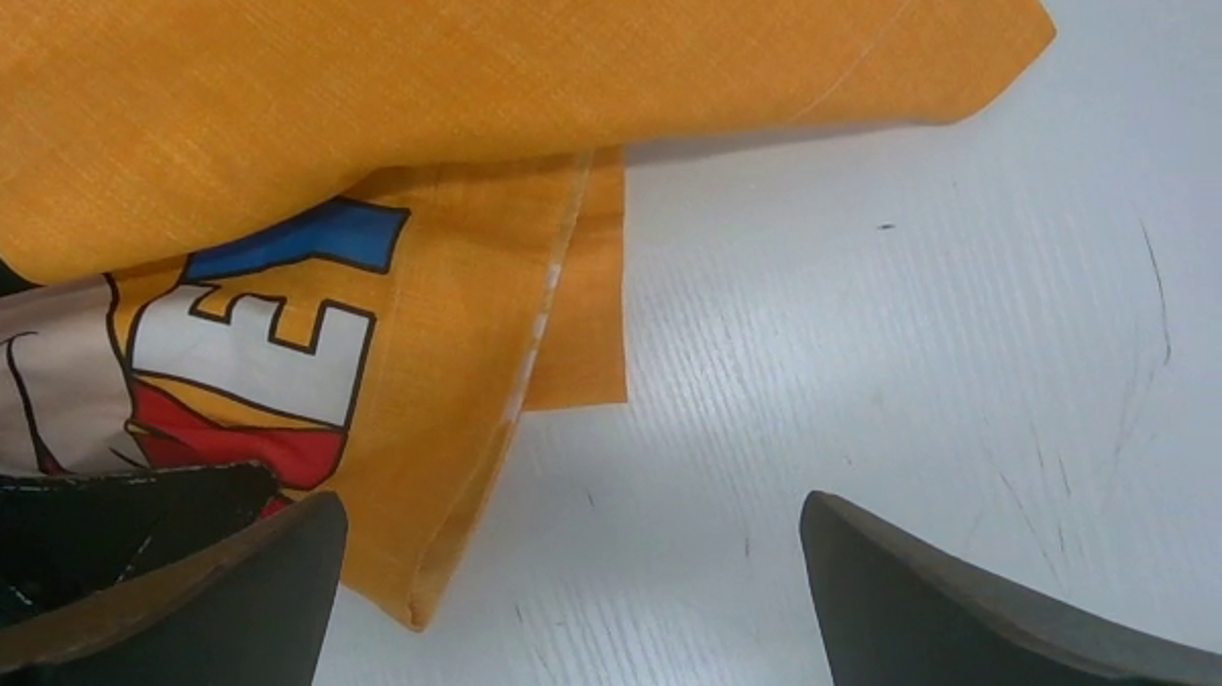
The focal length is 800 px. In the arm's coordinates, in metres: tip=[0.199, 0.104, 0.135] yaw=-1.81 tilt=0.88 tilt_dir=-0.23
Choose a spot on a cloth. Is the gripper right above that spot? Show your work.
Cloth: at (381, 98)
Going straight down, the gripper lands at: (576, 465)
Error right in the image ≈ -0.056 m
Error up in the image ≈ 0.111 m
Image right, in the arm's axes = (cos(yaw), sin(yaw)) = (cos(-1.81), sin(-1.81)) = (-0.237, -0.972)
Image up, in the arm's axes = (-sin(yaw), cos(yaw)) = (0.972, -0.237)
Move = error right * image right + error up * image up = -0.056 * (-0.237, -0.972) + 0.111 * (0.972, -0.237) = (0.121, 0.028) m
New position = tip + move = (0.199, 0.104) + (0.121, 0.028) = (0.320, 0.132) m
Distance to move = sqrt(0.121^2 + 0.028^2) = 0.124 m
Lined up (within 0.02 m)? 0.124 >= 0.02, so no
